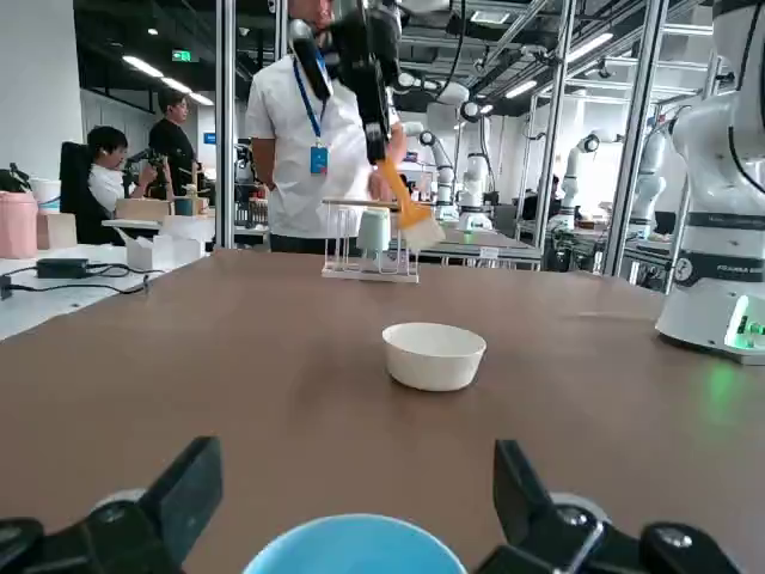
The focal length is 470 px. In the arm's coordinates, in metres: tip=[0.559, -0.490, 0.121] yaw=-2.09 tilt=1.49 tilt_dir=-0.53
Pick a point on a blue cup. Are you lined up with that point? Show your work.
Blue cup: pixel (349, 543)
Going straight down, the gripper lands at: (354, 566)
Offset right in the picture: about -0.002 m
Offset up in the picture: about 0.007 m
Picture right, in the arm's axes = (cos(yaw), sin(yaw)) = (cos(-2.09), sin(-2.09)) = (-0.496, -0.868)
Picture up, in the arm's axes = (-sin(yaw), cos(yaw)) = (0.868, -0.496)
Move = offset right * picture right + offset up * picture up = -0.002 * (-0.496, -0.868) + 0.007 * (0.868, -0.496) = (0.007, -0.002) m
New position = tip + move = (0.559, -0.490) + (0.007, -0.002) = (0.566, -0.492) m
Length of the move = sqrt(0.007^2 + (-0.002)^2) = 0.007 m
Lined up (within 0.02 m)? 0.007 < 0.02, so yes
